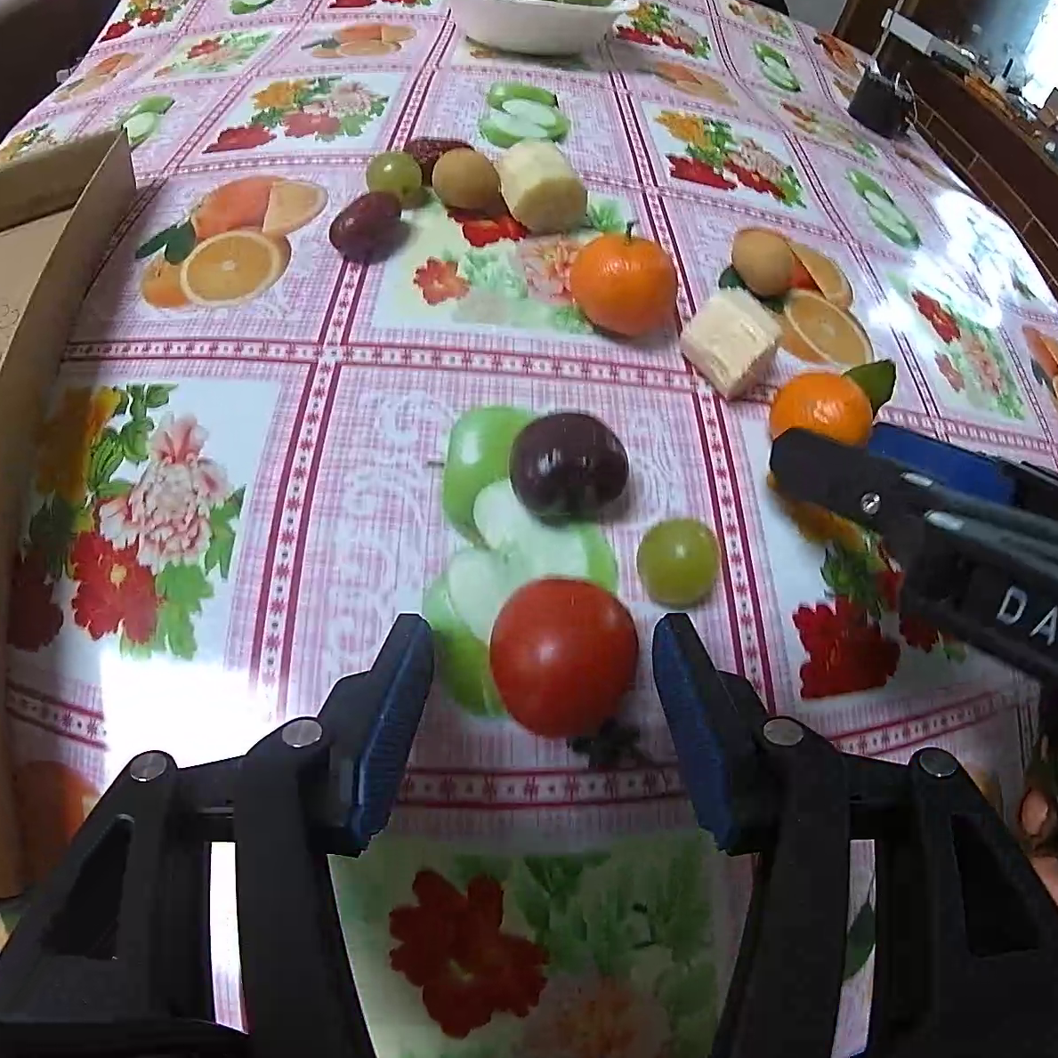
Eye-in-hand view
Using the wrist camera's axes, express the position of the tomato at pixel 561,642 relative to the green grape at pixel 680,558 as left/right, up/down and forward/back distances.
Answer: Left: 1.1 inches, down: 0.5 inches and back: 0.9 inches
Would the tomato at pixel 561,642 be too wide for fingers opened to 2 inches? True or false?
Answer: False
